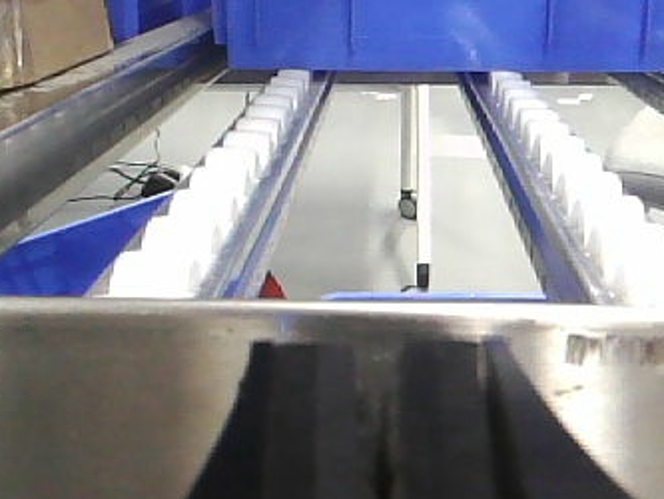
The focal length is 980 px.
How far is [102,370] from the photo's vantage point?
0.216 metres

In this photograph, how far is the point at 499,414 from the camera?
0.098 meters

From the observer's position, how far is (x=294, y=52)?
695mm

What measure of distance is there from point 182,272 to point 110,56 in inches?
13.60

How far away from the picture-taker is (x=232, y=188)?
0.417 meters

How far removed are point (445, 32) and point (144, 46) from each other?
0.212m

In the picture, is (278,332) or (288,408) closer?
(288,408)

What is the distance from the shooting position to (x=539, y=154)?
0.478 metres

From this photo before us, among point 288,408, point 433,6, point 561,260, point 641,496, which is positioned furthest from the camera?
point 433,6

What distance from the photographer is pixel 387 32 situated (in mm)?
678

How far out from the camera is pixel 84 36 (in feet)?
1.968

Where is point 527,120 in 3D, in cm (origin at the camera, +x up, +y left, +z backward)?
(7.2, -10.9, -54.3)

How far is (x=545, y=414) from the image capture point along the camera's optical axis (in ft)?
0.323

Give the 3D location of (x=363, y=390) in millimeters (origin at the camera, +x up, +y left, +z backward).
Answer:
(-14, -3, -101)

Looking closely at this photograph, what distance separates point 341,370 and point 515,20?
24.25 inches

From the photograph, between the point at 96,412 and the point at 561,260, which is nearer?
the point at 96,412
